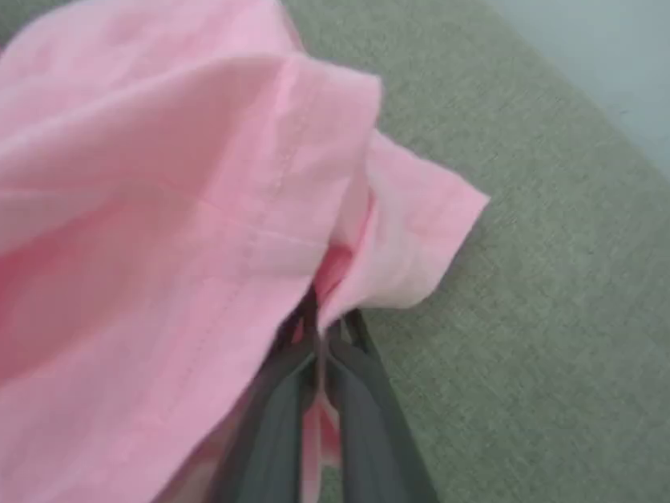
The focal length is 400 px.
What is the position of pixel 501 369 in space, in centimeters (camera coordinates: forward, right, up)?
(16.0, 6.6, -4.7)

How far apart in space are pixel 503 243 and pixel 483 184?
3.0 cm

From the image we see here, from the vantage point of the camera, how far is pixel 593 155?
0.706 feet

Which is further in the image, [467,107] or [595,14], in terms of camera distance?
[595,14]

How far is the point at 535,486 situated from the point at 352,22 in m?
0.23

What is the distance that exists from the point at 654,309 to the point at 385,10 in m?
0.21

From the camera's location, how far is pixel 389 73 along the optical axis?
201 millimetres

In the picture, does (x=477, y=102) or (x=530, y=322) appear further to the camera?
(x=477, y=102)

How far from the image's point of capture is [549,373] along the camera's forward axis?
0.540ft

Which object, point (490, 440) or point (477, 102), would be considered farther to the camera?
point (477, 102)

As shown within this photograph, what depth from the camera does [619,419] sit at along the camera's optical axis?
0.544ft

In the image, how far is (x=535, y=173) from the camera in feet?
0.66

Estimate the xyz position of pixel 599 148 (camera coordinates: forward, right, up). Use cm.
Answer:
(21.9, 14.6, 5.7)

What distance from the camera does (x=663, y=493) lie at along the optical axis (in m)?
0.16

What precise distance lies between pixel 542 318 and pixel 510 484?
0.220 ft

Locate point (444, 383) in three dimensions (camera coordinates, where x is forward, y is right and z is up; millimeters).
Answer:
(153, 41, -50)

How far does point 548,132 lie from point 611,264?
0.247 feet

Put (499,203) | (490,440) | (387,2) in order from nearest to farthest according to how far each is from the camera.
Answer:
(490,440), (499,203), (387,2)

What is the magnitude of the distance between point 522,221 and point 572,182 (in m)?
0.04

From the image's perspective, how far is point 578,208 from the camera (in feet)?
0.65

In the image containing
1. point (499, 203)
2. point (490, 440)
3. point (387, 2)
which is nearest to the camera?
point (490, 440)

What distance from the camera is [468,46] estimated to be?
0.22 metres

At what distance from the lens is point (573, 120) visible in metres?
0.22
